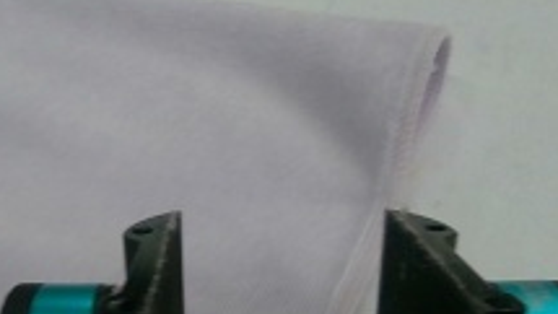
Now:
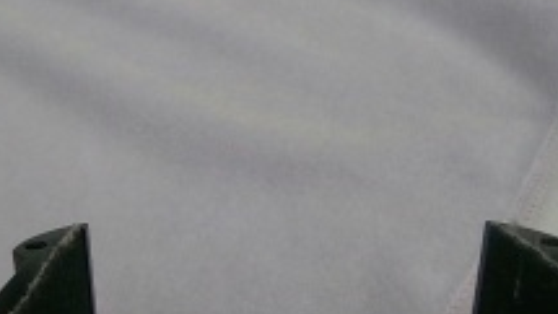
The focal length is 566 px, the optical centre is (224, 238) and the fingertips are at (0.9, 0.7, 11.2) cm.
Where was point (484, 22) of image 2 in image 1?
[306, 82]
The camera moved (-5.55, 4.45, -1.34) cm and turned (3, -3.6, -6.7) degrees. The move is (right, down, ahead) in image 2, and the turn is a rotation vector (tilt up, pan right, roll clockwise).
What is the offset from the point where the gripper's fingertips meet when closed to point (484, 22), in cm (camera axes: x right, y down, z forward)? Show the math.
In image 1: (306, 82)
Lens distortion: small
With the camera's turn undone = (306, 82) rotated by (-3, 3.6, 6.7) degrees = (357, 124)
Disparity in x = 357 - 484 = -127 px
Pixels from centre = 357 - 224 = 133 px
Depth = (focal length * move right - pixels from centre * move ahead) / disparity = (566 * (-5.55) - 133 * (-1.34)) / (-127) = (-3141.3 - (-178.22)) / (-127) = -2963.08 / (-127) = 23.3 cm
Right of the camera = (x - centre x) * depth / focal length = (484 - 224) * 23.3 / 566 = 10.7 cm
Down from the camera = (y - centre y) * depth / focal length = (22 - 238) * 23.3 / 566 = -8.9 cm
Offset = (right, down, depth) - fingertips = (10.7, -8.9, 23.3) - (0.9, 0.7, 11.2) = (9.8, -9.6, 12.1) cm
Between the fingers? no
